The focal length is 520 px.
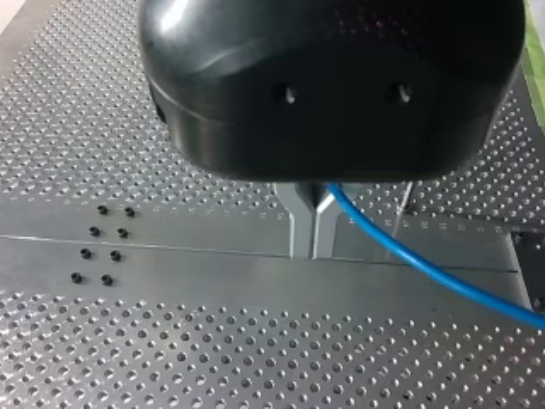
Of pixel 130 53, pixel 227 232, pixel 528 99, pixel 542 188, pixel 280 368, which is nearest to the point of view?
pixel 280 368

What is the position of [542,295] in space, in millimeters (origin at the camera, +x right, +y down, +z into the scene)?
(265, 89, 506)

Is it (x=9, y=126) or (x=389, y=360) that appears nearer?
(x=389, y=360)

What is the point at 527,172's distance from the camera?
0.628 meters

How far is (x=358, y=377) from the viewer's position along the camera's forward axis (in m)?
0.451

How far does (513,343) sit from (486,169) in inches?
9.16

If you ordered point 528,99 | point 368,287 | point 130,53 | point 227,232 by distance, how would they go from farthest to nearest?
1. point 130,53
2. point 528,99
3. point 227,232
4. point 368,287

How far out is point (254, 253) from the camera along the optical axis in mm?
541

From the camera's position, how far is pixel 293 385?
449mm

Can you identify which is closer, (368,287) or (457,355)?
(457,355)

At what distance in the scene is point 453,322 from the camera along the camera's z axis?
19.26 inches

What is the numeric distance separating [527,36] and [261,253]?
600 mm

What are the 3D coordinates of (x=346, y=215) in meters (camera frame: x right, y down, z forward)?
(0.083, 0.012, 0.578)

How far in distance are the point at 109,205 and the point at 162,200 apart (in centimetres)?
5.8

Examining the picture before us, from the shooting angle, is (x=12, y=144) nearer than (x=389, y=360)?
No

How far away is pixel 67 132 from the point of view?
2.175ft

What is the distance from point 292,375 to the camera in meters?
0.451

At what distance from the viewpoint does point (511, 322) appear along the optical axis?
0.491m

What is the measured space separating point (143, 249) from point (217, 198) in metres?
0.103

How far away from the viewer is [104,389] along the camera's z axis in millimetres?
441

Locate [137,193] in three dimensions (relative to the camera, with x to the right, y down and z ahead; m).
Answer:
(-0.155, -0.013, 0.594)

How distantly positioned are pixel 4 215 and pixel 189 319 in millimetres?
247

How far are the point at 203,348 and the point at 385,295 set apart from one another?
184 millimetres
